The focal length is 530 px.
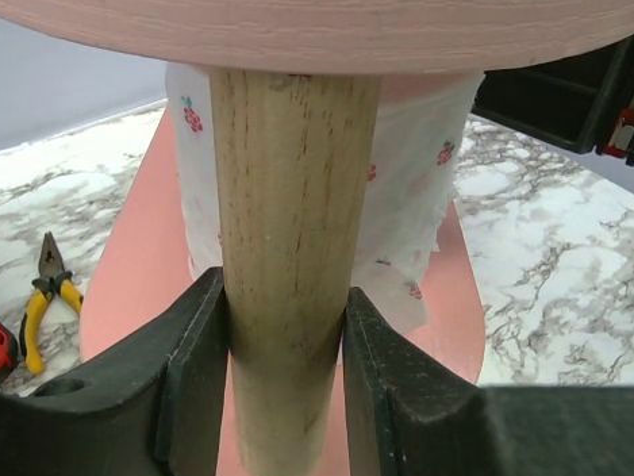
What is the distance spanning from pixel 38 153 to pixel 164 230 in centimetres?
45.1

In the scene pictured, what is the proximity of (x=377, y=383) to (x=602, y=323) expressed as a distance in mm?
488

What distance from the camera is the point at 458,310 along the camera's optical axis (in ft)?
0.79

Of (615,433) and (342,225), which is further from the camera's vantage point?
(342,225)

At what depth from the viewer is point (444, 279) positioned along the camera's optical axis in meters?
0.25

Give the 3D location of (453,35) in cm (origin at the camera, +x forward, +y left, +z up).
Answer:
(7.2, -1.9, 2.8)

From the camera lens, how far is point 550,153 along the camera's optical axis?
702 mm

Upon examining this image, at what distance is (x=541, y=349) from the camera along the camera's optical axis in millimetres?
468

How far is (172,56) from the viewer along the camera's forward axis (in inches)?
2.88

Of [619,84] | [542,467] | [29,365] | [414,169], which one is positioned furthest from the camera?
[29,365]

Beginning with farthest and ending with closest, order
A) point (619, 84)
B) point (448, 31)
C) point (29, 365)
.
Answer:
point (29, 365)
point (619, 84)
point (448, 31)

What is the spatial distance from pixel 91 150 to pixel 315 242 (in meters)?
0.60

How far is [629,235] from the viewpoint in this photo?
58.8cm

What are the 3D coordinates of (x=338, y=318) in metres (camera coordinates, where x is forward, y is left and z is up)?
(0.131, -0.005, -0.020)

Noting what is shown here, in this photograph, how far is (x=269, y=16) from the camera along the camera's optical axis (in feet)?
0.23

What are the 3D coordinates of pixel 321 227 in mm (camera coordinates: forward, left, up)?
(107, -1, 2)

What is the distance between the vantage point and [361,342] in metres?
0.10

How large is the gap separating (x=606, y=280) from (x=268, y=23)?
55.9 centimetres

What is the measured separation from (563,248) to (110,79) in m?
0.58

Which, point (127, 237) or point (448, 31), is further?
point (127, 237)

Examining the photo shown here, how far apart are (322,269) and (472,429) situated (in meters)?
0.08

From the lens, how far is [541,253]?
0.56 m
